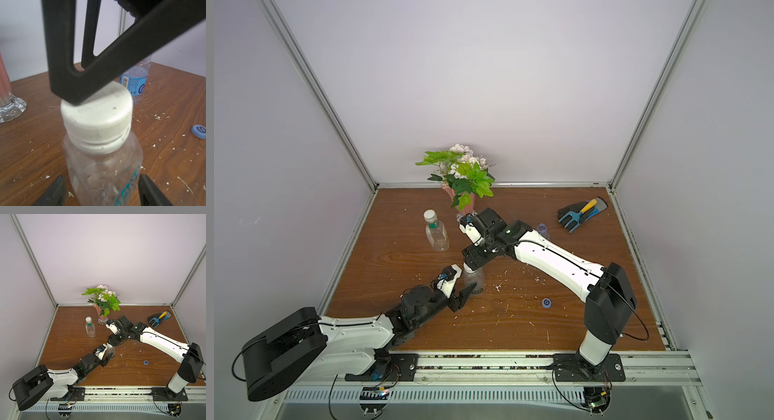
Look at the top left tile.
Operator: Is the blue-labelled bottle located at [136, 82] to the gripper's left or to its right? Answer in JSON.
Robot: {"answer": "right"}
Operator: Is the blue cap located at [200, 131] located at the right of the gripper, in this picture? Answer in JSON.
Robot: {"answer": true}
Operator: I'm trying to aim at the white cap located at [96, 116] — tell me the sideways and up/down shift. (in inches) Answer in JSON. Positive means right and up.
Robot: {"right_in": -0.1, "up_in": 2.3}
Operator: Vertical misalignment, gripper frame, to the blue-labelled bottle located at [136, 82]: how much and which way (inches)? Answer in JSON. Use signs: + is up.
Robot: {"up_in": 0.7}
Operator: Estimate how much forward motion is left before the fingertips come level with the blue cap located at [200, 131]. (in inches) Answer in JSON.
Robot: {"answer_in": 6.0}
